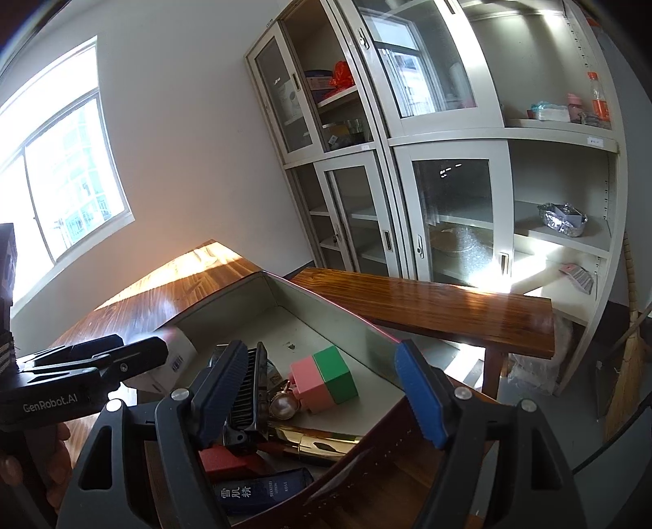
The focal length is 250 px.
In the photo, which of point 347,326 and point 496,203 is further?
point 496,203

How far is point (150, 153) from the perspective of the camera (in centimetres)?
104.0

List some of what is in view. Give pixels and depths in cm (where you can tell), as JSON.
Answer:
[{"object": "broom", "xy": [628, 366]}, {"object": "block", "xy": [326, 378], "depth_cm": 16.3}, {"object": "black comb", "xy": [245, 390]}, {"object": "gold tube", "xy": [322, 442], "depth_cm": 13.1}, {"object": "wooden bench", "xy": [428, 309], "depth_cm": 68.8}, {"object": "tin", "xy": [228, 301], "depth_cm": 29.2}]

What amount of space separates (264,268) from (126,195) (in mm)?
989

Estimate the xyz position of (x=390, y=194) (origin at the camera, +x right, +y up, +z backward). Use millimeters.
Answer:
(276, 331, -929)

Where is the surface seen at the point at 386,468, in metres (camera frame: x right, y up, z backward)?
(0.040, -0.116, -0.117)

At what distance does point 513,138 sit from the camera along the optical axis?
16.97 inches

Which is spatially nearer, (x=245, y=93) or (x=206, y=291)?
(x=206, y=291)

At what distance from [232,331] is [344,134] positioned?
3.732ft

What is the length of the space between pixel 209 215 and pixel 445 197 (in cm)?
121.7

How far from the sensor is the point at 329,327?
0.23 metres

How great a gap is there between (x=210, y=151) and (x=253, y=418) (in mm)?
1493

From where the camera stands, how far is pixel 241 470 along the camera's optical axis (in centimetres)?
11.6

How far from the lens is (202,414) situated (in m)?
0.06

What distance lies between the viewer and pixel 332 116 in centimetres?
112.7

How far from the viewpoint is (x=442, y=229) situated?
2.846ft

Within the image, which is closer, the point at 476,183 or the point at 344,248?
the point at 476,183

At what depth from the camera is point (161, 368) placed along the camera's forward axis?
0.470 ft
